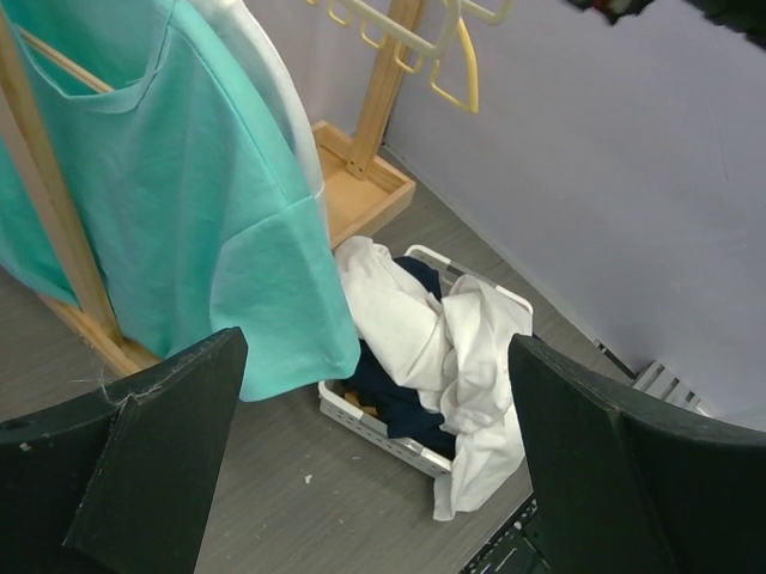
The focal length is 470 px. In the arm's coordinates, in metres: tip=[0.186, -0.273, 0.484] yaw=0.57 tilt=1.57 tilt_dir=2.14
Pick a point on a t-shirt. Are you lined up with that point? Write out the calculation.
T-shirt: at (237, 29)
Where the gripper would land, going straight down: below the picture
Offset right in the picture ≈ -0.087 m
Offset up in the picture ≈ 0.215 m
Picture right, in the arm's axes = (cos(yaw), sin(yaw)) = (cos(0.57), sin(0.57)) = (0.842, 0.540)
Picture up, in the arm's axes = (-sin(yaw), cos(yaw)) = (-0.540, 0.842)
Move = offset right × picture right + offset up × picture up = -0.087 × (0.842, 0.540) + 0.215 × (-0.540, 0.842) = (-0.189, 0.134) m
Goal = tip + move = (0.186, -0.273) + (-0.189, 0.134) = (-0.003, -0.139) m
Distance to move = √((-0.189)² + 0.134²) = 0.232 m
Lined up (within 0.02 m)? 0.232 ≥ 0.02, so no
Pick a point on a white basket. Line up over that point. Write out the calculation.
White basket: at (333, 405)
Where the gripper would land, going straight down: below the picture
Offset right in the picture ≈ 0.029 m
Offset up in the picture ≈ 0.171 m
Picture right, in the arm's axes = (cos(yaw), sin(yaw)) = (cos(0.57), sin(0.57)) = (0.842, 0.540)
Picture up, in the arm's axes = (-sin(yaw), cos(yaw)) = (-0.540, 0.842)
Move = offset right × picture right + offset up × picture up = 0.029 × (0.842, 0.540) + 0.171 × (-0.540, 0.842) = (-0.068, 0.160) m
Goal = tip + move = (0.186, -0.273) + (-0.068, 0.160) = (0.118, -0.113) m
Distance to move = √((-0.068)² + 0.160²) = 0.174 m
Lined up already (within 0.02 m)? 0.174 ≥ 0.02, so no
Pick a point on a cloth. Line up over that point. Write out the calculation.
Cloth: at (448, 355)
Where the gripper would land, going straight down: below the picture
Offset right in the picture ≈ 0.145 m
Offset up in the picture ≈ 0.200 m
Picture right, in the arm's axes = (cos(yaw), sin(yaw)) = (cos(0.57), sin(0.57)) = (0.842, 0.540)
Picture up, in the arm's axes = (-sin(yaw), cos(yaw)) = (-0.540, 0.842)
Move = offset right × picture right + offset up × picture up = 0.145 × (0.842, 0.540) + 0.200 × (-0.540, 0.842) = (0.014, 0.247) m
Goal = tip + move = (0.186, -0.273) + (0.014, 0.247) = (0.200, -0.026) m
Distance to move = √(0.014² + 0.247²) = 0.247 m
Lined up already (within 0.02 m)? 0.247 ≥ 0.02, so no
